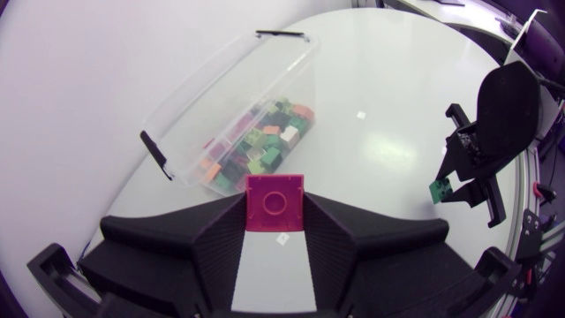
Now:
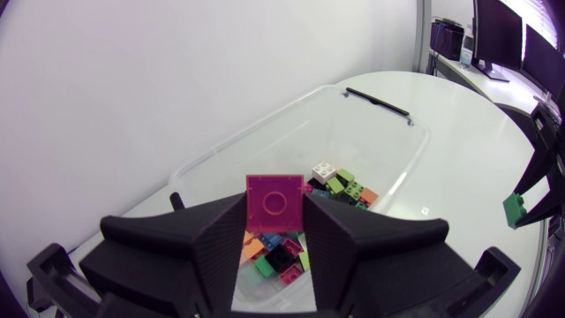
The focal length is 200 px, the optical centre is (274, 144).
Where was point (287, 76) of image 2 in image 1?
[229, 37]
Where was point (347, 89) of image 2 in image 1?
[257, 31]
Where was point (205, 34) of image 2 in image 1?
[151, 24]
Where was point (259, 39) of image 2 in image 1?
[197, 14]
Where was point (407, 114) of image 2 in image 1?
[302, 34]
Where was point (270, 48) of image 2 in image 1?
[208, 18]
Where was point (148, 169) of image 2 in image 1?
[132, 142]
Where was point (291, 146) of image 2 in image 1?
[226, 84]
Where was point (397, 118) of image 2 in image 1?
[296, 40]
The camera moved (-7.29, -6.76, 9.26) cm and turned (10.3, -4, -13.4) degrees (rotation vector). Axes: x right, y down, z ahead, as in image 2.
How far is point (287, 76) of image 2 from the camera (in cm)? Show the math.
In image 1: (229, 37)
Lens distortion: too large to triangulate
Estimated depth ≈ 56.4 cm
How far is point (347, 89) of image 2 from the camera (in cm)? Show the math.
In image 1: (257, 31)
Lens distortion: too large to triangulate
Estimated depth ≈ 27.9 cm
